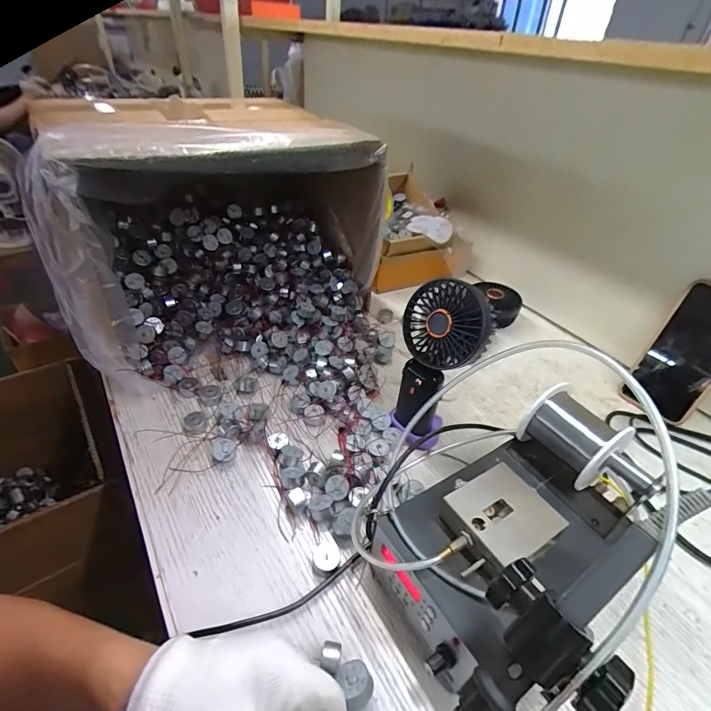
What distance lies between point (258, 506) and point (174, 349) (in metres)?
0.233

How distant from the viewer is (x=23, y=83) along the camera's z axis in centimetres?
127.6

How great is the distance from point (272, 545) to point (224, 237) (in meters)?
0.436

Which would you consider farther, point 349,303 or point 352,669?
point 349,303

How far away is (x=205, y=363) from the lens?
1.723 ft

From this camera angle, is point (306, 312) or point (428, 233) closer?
point (306, 312)

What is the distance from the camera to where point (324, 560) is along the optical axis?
1.138ft

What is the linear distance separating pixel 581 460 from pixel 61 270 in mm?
483

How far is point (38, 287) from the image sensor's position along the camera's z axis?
1179 millimetres

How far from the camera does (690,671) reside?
31.0 centimetres

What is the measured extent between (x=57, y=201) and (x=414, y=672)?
48.2 cm

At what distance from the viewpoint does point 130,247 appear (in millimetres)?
531

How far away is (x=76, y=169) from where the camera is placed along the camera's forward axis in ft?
1.110

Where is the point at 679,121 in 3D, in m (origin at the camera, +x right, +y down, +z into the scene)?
(0.377, -0.273, 0.478)

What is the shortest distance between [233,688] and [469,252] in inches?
26.28

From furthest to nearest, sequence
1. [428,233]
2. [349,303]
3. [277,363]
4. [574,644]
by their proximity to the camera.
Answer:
[428,233] > [349,303] > [277,363] > [574,644]

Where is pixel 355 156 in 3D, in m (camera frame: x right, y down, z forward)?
(0.000, -0.235, 0.484)

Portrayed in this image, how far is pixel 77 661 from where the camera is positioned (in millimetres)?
249

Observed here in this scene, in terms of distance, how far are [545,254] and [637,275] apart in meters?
0.140

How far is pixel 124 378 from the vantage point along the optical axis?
17.83 inches

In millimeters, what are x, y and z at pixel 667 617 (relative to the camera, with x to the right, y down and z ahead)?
(257, 216, 339)

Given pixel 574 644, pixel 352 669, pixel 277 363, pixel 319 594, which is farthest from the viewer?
pixel 277 363
